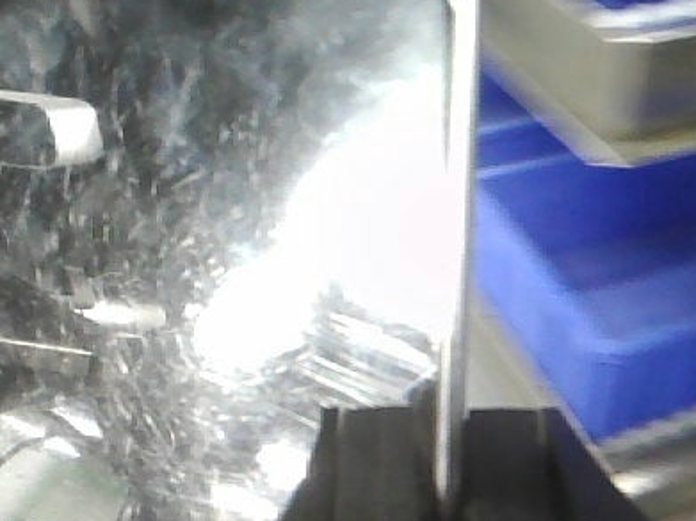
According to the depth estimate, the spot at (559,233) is 1.04m from the camera.
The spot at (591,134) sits 0.62m from the camera.
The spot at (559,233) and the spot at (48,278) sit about 0.92m from each other.
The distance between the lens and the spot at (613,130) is 0.60m.
